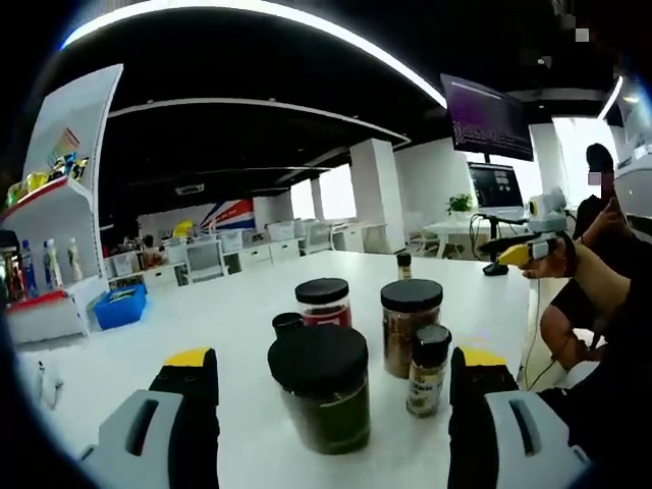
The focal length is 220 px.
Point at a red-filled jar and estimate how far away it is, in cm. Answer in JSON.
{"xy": [322, 297], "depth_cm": 29.5}
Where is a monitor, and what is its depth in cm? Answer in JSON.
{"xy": [487, 117], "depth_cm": 65.6}
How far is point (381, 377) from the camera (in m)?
0.26
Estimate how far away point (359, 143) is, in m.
4.43
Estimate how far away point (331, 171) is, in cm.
586.0
